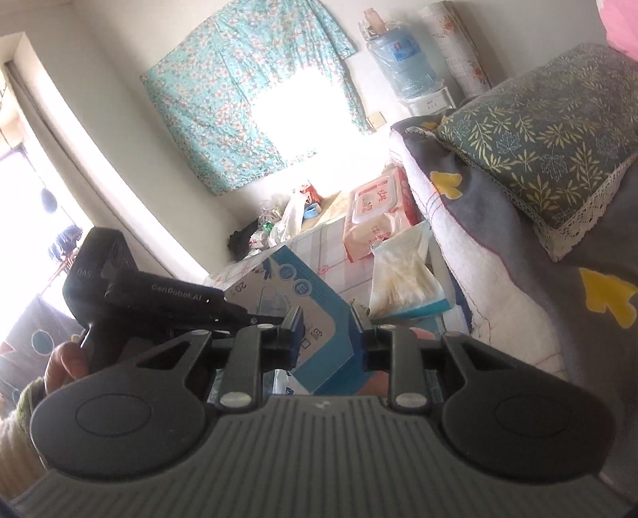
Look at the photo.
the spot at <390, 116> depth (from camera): 1.68 meters.
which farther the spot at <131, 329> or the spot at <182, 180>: The spot at <182, 180>.
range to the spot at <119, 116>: 1.49 meters.
